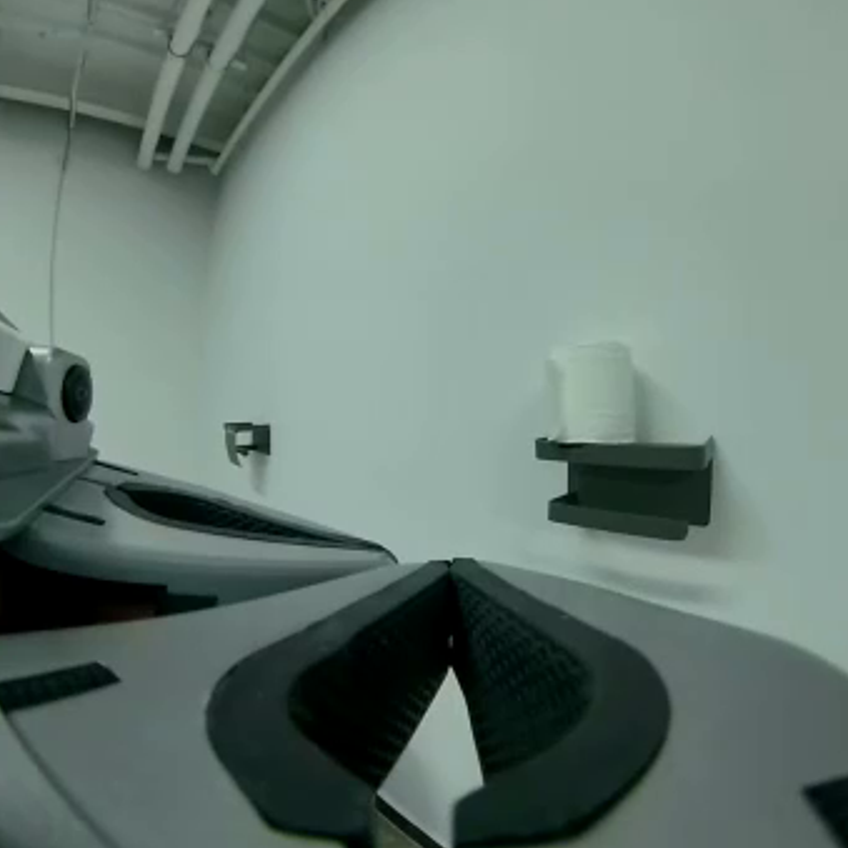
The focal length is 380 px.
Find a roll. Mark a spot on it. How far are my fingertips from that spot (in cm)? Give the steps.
Where the fingertips would meet: pixel (427, 552), depth ≈ 10.7 cm
Roll: pixel (596, 391), depth ≈ 36.7 cm
Ahead = object depth - fingertip depth = 36.7 - 10.7 = 26.0 cm
Right of the fingertips ≈ 15.4 cm
Down from the fingertips ≈ -3.7 cm
Straight-line distance = √(ahead² + right² + down²) = √(26.0² + 15.4² + (-3.7)²) = 30.4 cm
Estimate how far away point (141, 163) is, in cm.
169.9
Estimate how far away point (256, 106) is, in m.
1.469
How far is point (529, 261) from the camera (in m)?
0.532
